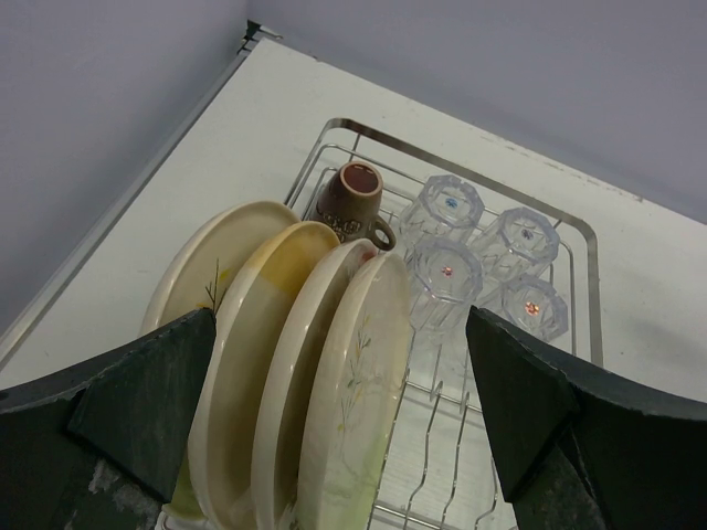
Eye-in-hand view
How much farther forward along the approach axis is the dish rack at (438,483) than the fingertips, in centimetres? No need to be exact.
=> 3
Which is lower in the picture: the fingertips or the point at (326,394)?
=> The point at (326,394)
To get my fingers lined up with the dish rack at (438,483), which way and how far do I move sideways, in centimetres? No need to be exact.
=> right: 8
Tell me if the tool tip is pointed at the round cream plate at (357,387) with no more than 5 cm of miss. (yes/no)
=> No
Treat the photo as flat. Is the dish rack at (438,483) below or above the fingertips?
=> Below
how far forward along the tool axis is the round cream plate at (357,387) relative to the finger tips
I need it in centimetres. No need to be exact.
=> 4
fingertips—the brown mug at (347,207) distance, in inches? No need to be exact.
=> 10
